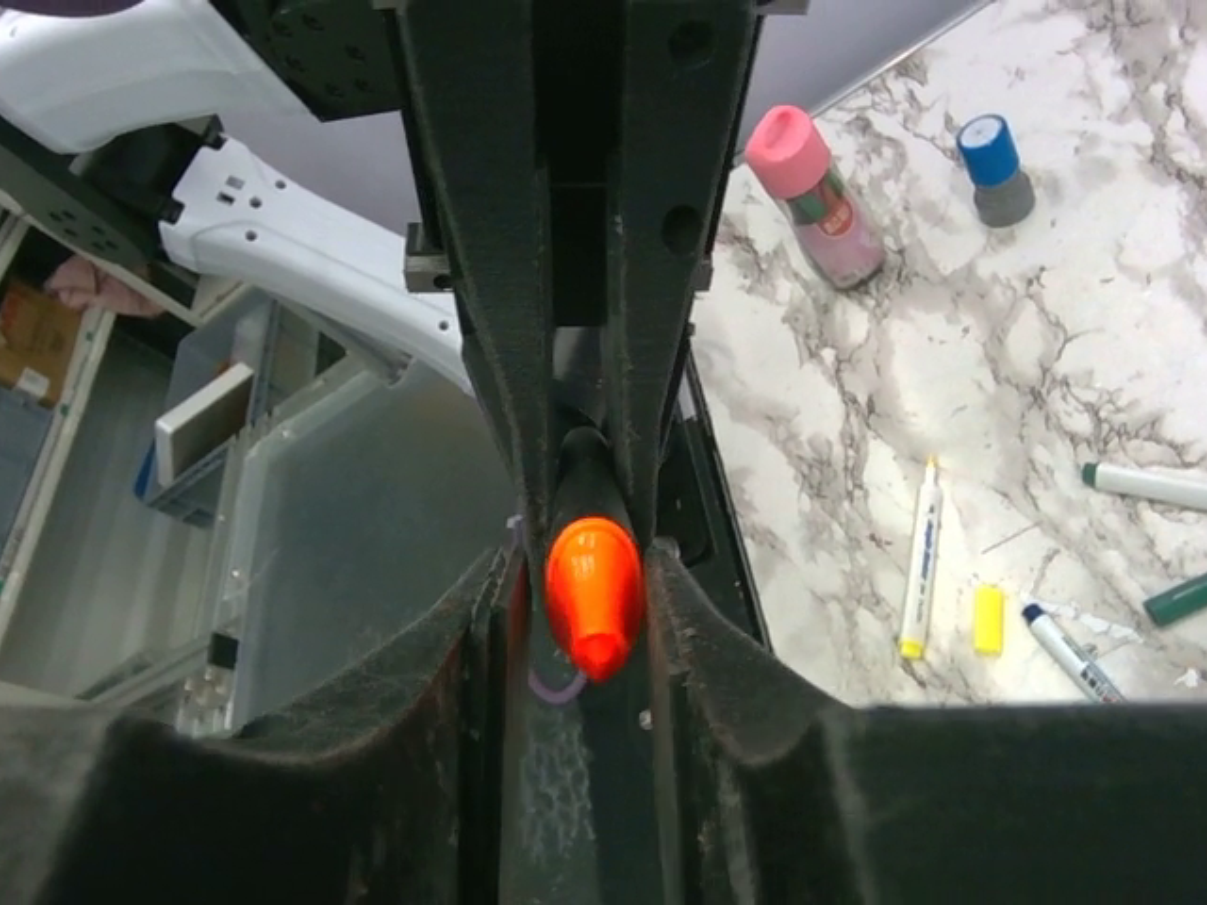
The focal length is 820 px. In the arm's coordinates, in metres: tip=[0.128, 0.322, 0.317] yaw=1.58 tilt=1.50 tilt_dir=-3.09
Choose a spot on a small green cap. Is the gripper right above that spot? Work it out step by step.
Small green cap: pixel (1172, 604)
Where the gripper would land: (585, 561)
Offset right in the image ≈ 0.100 m
Offset up in the image ≈ 0.079 m, after correcting for the viewing angle (in raw pixels, the point is below the landing spot)
Image right, in the arm's axes = (cos(yaw), sin(yaw)) = (cos(1.58), sin(1.58)) = (-0.009, 1.000)
Image up, in the arm's axes = (-sin(yaw), cos(yaw)) = (-1.000, -0.009)
Move = offset right × image right + offset up × image up = 0.100 × (-0.009, 1.000) + 0.079 × (-1.000, -0.009) = (-0.080, 0.099) m
Target = tip + move = (0.128, 0.322) + (-0.080, 0.099) = (0.048, 0.421) m
Length of the move = √((-0.080)² + 0.099²) = 0.127 m
Lined up (within 0.02 m)? 0.127 ≥ 0.02, so no
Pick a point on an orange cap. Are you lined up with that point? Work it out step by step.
Orange cap: pixel (595, 560)
Where the gripper would land: (585, 561)
Offset right in the image ≈ 0.012 m
Offset up in the image ≈ -0.009 m
Image right, in the arm's axes = (cos(yaw), sin(yaw)) = (cos(1.58), sin(1.58)) = (-0.009, 1.000)
Image up, in the arm's axes = (-sin(yaw), cos(yaw)) = (-1.000, -0.009)
Move = offset right × image right + offset up × image up = 0.012 × (-0.009, 1.000) + (-0.009) × (-1.000, -0.009) = (0.009, 0.012) m
Target = tip + move = (0.128, 0.322) + (0.009, 0.012) = (0.137, 0.334) m
Length of the move = √(0.009² + 0.012²) = 0.015 m
Lined up (within 0.02 m)? 0.015 < 0.02, so yes
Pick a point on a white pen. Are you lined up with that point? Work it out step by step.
White pen: pixel (928, 500)
Where the gripper would land: (585, 561)
Offset right in the image ≈ 0.012 m
Offset up in the image ≈ 0.166 m
Image right, in the arm's axes = (cos(yaw), sin(yaw)) = (cos(1.58), sin(1.58)) = (-0.009, 1.000)
Image up, in the arm's axes = (-sin(yaw), cos(yaw)) = (-1.000, -0.009)
Move = offset right × image right + offset up × image up = 0.012 × (-0.009, 1.000) + 0.166 × (-1.000, -0.009) = (-0.166, 0.011) m
Target = tip + move = (0.128, 0.322) + (-0.166, 0.011) = (-0.038, 0.333) m
Length of the move = √((-0.166)² + 0.011²) = 0.166 m
Lined up (within 0.02 m)? 0.166 ≥ 0.02, so no
